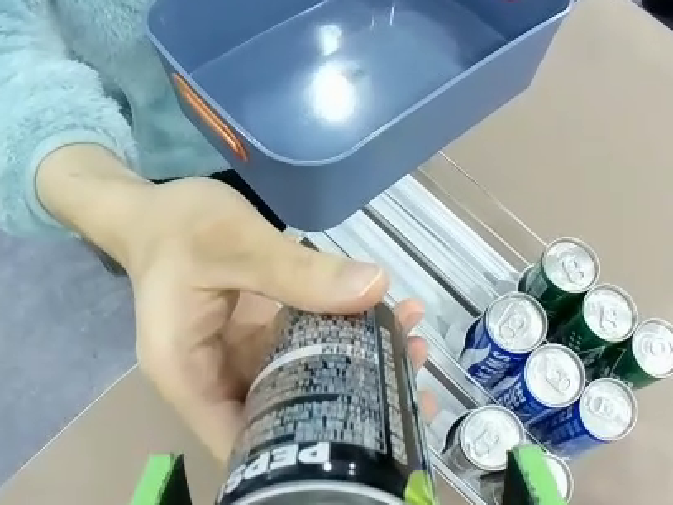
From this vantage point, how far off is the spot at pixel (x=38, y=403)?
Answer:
143.4 centimetres
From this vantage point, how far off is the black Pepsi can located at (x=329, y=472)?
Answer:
10.3 centimetres
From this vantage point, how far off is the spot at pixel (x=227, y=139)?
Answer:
36.7 centimetres
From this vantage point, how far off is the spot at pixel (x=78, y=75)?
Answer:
30.9 centimetres
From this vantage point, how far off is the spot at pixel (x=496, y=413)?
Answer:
44.6 centimetres
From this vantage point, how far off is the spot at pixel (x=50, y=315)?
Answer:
154.0 centimetres
